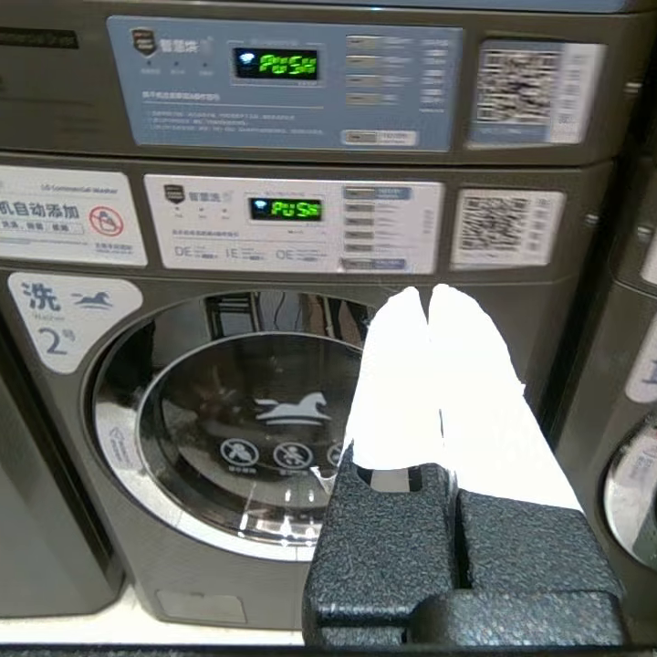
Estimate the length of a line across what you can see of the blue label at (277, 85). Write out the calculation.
Real span ≈ 27.8 cm
Endpoints: (120, 80), (454, 91)
Apparent span = √((454 - 120)² + (91 - 80)²) = 334 px
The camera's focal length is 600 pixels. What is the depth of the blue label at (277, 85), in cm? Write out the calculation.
Depth = focal length · real span / apparent span = 600 · 27.8 / 334 = 49.9 cm
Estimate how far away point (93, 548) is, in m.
1.06
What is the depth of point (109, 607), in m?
1.19
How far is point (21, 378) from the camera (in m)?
0.81
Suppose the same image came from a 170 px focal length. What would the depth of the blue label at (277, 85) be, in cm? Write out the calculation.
Depth = focal length · real span / apparent span = 170 · 27.8 / 334 = 14.1 cm
